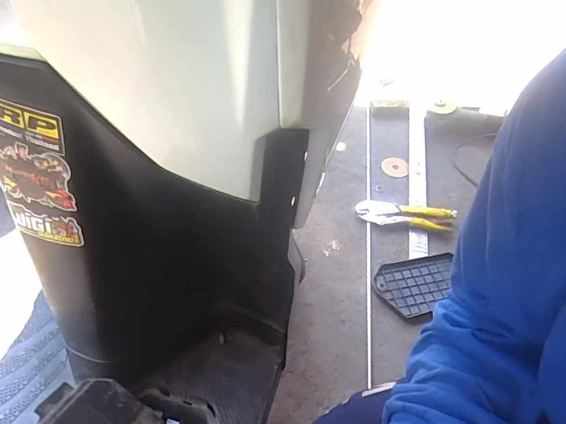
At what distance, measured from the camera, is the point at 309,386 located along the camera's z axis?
72.6cm

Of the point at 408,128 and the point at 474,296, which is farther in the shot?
the point at 408,128

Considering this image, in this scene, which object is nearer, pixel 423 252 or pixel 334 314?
pixel 334 314

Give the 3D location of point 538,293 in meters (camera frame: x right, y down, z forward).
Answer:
(0.166, 0.053, 0.277)

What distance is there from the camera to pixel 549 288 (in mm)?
262

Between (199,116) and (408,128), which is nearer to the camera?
(199,116)

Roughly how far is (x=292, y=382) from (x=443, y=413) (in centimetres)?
43.2

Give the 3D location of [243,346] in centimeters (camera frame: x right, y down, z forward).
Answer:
(-4.8, 16.3, 49.1)

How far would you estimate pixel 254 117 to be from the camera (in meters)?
0.19

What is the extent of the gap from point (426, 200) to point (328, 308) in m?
0.38

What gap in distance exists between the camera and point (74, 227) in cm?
29.9

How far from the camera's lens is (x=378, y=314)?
80.3 centimetres

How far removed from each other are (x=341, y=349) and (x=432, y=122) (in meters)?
0.65

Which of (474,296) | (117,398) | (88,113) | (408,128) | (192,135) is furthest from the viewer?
(408,128)

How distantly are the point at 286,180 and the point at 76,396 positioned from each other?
0.20 meters

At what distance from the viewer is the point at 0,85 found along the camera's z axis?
0.812 feet

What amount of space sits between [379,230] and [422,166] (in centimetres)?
22.6

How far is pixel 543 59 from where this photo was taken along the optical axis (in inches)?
95.01

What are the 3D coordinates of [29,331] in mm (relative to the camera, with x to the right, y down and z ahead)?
(-309, 146, 476)

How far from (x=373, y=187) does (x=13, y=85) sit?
0.86m

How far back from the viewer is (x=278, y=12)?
5.67 inches

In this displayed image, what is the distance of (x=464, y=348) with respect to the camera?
37.0 cm

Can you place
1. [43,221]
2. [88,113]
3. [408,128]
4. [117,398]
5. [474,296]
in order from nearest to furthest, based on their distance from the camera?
1. [88,113]
2. [117,398]
3. [43,221]
4. [474,296]
5. [408,128]
